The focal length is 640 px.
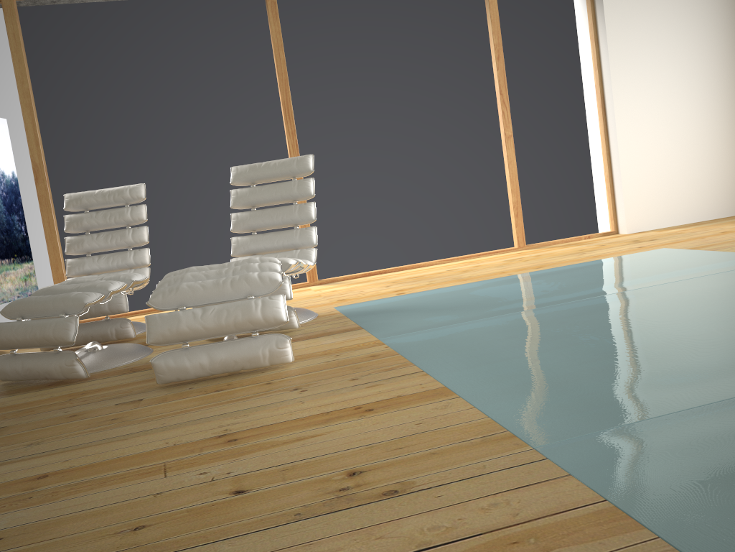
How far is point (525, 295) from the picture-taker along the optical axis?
136 inches

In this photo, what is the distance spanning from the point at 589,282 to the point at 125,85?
3.60 m

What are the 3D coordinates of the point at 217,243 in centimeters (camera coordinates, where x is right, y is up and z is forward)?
(-118, 11, 502)

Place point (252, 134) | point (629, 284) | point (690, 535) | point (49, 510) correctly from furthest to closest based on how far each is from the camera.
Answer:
point (252, 134)
point (629, 284)
point (49, 510)
point (690, 535)

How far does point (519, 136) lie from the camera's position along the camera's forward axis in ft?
18.3

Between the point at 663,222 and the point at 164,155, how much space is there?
14.4 ft

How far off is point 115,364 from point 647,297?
2.57 metres

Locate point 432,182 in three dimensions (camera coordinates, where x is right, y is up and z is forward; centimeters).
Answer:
(55, 63, 542)

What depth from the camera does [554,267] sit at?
14.3ft

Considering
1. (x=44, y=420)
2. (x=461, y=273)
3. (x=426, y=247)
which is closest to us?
(x=44, y=420)

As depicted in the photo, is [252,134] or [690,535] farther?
[252,134]

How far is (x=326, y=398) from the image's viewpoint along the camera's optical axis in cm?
213

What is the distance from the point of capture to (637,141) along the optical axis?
570 centimetres

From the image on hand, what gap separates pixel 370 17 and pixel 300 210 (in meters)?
2.16

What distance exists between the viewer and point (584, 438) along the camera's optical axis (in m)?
1.53

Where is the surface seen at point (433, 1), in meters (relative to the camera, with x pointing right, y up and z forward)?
(0.56, 2.14, 5.33)

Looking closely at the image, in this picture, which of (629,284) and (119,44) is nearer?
(629,284)

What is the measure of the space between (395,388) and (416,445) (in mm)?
507

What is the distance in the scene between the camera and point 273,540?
1256mm

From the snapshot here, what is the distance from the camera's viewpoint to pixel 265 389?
7.70 feet

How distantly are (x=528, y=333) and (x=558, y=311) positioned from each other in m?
0.41

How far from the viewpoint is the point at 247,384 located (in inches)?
96.6
